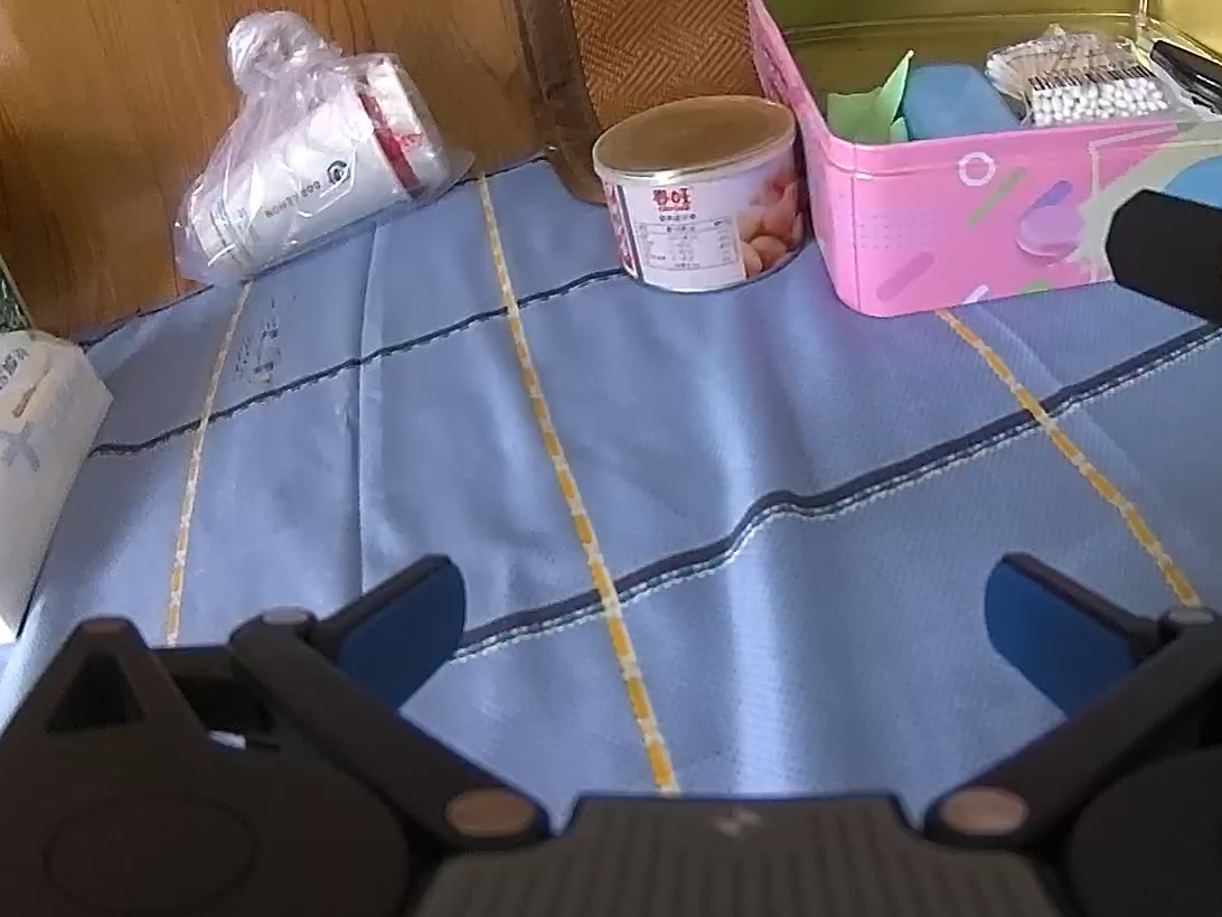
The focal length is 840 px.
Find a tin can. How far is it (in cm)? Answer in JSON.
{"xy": [701, 177], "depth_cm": 30.7}
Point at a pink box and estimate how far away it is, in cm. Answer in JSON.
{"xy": [924, 223], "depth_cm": 28.1}
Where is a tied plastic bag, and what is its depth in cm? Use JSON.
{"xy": [334, 137], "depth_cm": 40.8}
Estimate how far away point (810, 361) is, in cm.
29.3
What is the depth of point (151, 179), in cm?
44.7
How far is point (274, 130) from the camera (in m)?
0.402
